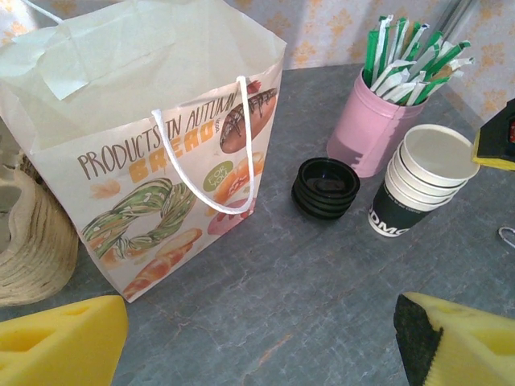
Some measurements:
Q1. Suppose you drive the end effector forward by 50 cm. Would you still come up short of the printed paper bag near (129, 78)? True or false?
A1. False.

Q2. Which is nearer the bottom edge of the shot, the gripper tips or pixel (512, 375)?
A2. Pixel (512, 375).

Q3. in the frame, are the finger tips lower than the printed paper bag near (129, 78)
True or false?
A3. True.

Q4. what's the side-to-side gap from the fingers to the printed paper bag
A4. Left 12.7 cm.

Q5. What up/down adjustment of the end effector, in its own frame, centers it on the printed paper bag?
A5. Up 3.9 cm.

